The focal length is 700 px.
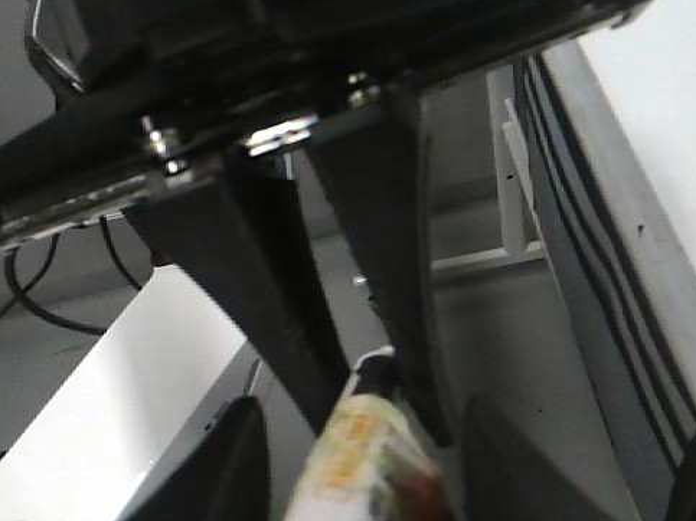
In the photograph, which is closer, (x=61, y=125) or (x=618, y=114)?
(x=61, y=125)

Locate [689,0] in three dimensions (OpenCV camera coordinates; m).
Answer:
(0.141, -0.107, 0.291)

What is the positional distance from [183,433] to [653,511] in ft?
1.202

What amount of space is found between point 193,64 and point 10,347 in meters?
1.579

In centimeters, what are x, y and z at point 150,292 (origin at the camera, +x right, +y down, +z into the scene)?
(-14.2, 2.3, 51.3)

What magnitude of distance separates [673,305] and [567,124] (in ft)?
0.382

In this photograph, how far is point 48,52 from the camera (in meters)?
0.345

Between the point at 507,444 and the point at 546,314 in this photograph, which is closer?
the point at 507,444

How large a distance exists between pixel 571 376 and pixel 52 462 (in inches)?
34.88

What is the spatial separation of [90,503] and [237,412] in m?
0.383

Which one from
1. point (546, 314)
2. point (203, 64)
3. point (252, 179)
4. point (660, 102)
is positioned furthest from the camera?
point (546, 314)

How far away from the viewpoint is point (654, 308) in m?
0.265

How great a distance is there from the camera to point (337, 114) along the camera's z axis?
5.16 inches

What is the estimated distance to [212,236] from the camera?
0.452 feet

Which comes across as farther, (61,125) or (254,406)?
(61,125)

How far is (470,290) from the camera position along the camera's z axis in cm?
129.4

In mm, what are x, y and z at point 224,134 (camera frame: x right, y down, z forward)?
(-24, -24, 136)

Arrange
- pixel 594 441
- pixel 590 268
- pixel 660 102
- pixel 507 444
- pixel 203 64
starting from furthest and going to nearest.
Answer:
pixel 594 441 → pixel 590 268 → pixel 660 102 → pixel 203 64 → pixel 507 444

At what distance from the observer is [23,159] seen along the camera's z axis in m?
0.147

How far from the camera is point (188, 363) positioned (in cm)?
47.0

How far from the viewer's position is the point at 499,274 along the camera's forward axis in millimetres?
1293

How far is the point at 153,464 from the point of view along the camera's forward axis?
439 millimetres

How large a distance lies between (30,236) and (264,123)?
62 millimetres
